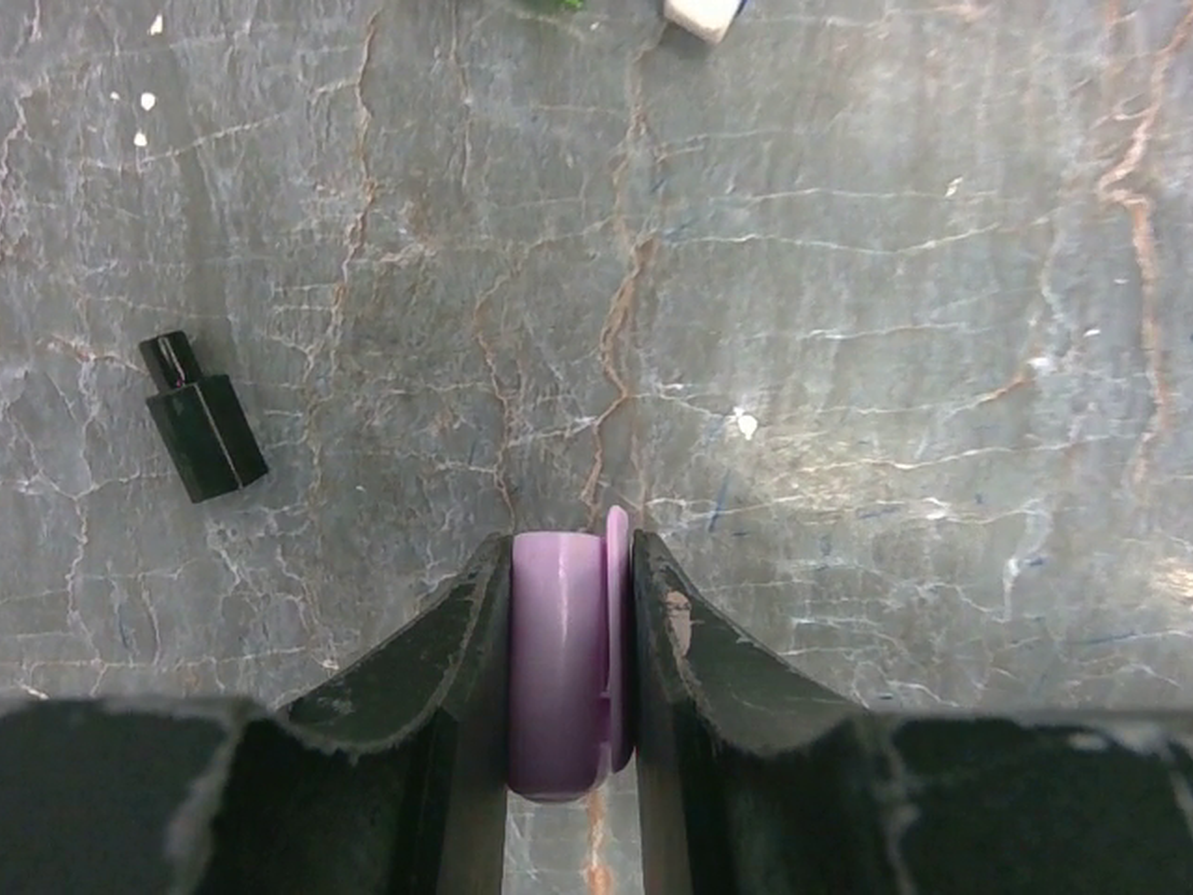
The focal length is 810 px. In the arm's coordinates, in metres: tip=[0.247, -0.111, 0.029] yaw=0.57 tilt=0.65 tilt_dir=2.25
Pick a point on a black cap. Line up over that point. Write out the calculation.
Black cap: at (196, 409)
Where the gripper would land: (574, 550)
Error right in the picture ≈ -0.076 m
Error up in the picture ≈ 0.024 m
Picture right, in the arm's axes = (cos(yaw), sin(yaw)) = (cos(0.57), sin(0.57)) = (0.842, 0.540)
Picture up, in the arm's axes = (-sin(yaw), cos(yaw)) = (-0.540, 0.842)
Move = error right × picture right + error up × picture up = -0.076 × (0.842, 0.540) + 0.024 × (-0.540, 0.842) = (-0.077, -0.021) m
Target = tip + move = (0.247, -0.111) + (-0.077, -0.021) = (0.170, -0.132) m
Distance to move = √((-0.077)² + (-0.021)²) = 0.080 m
Lined up before moving (within 0.02 m)? 0.080 ≥ 0.02, so no
